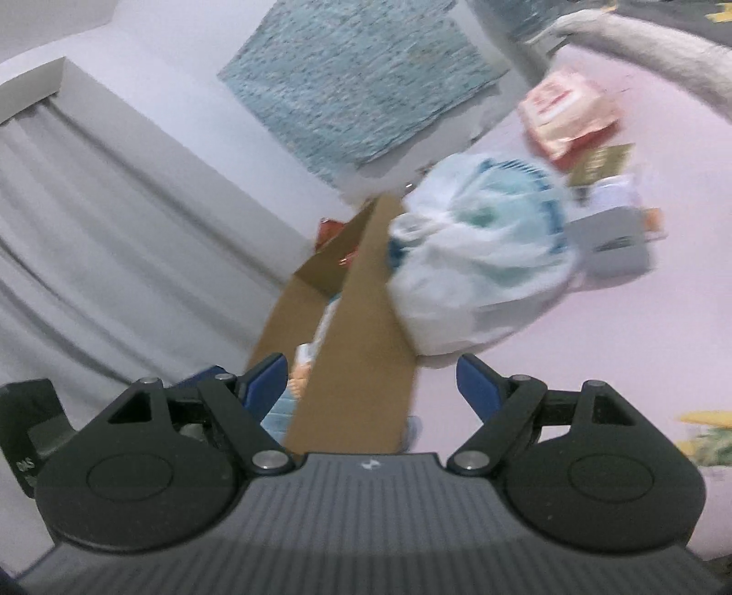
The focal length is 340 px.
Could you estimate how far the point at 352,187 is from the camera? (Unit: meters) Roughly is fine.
about 2.14 meters
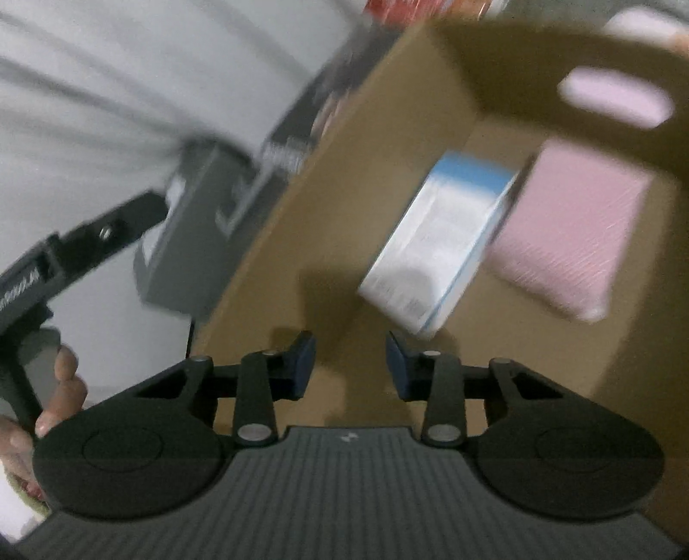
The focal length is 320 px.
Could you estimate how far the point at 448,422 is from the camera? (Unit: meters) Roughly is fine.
about 0.06 meters
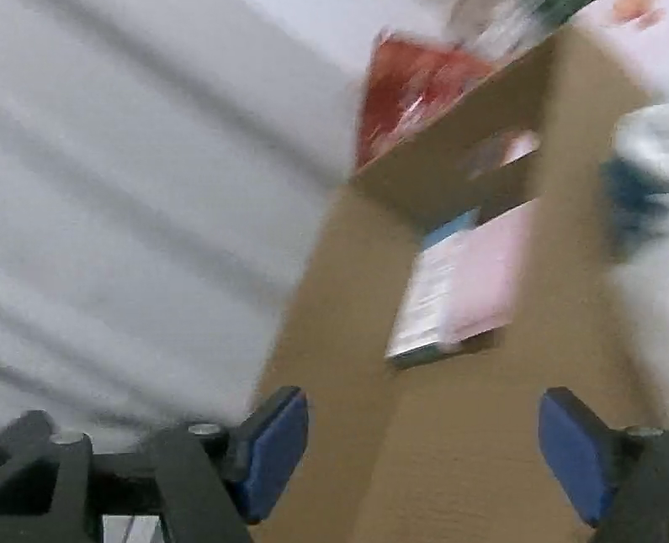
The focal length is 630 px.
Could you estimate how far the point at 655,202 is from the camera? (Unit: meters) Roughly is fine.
about 0.27 meters
